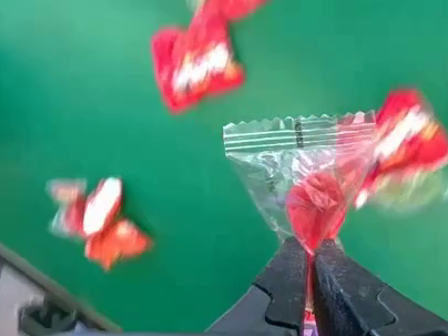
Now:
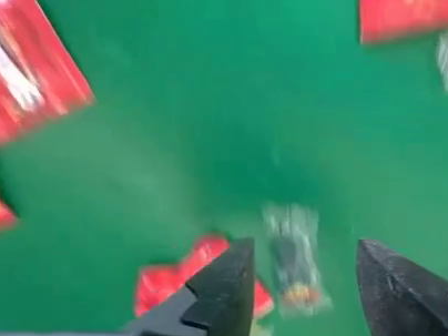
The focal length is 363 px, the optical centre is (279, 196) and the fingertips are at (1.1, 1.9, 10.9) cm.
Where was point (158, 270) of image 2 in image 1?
[352, 117]
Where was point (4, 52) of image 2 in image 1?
out of view
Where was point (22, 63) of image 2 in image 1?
out of view
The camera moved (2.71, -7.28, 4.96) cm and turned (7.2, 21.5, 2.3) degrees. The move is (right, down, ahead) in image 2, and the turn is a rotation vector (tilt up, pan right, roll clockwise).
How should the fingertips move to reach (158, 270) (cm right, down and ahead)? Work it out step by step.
Same point in image 1: (352, 117)
Lens distortion: small
With the camera's turn undone = (352, 117) rotated by (-7.2, -21.5, -2.3) degrees = (212, 164)
Shift in y = 164 - 270 = -106 px
Pixels from centre = 164 - 196 = -32 px
Depth = (focal length * move down - pixels from centre * move ahead) / shift = (363 * (-7.28) - (-32) * 4.96) / (-106) = (-2642.64 - (-158.72)) / (-106) = -2483.92 / (-106) = 23.4 cm
Right of the camera = (x - centre x) * depth / focal length = (158 - 279) * 23.4 / 363 = -7.8 cm
Down from the camera = (y - centre y) * depth / focal length = (270 - 196) * 23.4 / 363 = 4.8 cm
From the fingertips = (right, down, depth) - fingertips = (-7.8, 4.8, 23.4) - (1.1, 1.9, 10.9) = (-8.9, 2.9, 12.5) cm
Between the fingers? no
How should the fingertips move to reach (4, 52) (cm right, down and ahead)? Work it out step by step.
Same point in image 1: out of view, so can't triangulate
Depth: about 21.3 cm
Right of the camera: about -16.4 cm
Down from the camera: about -8.6 cm
From the fingertips = (right, down, depth) - fingertips = (-16.4, -8.6, 21.3) - (1.1, 1.9, 10.9) = (-17.5, -10.5, 10.4) cm
Between the fingers? no
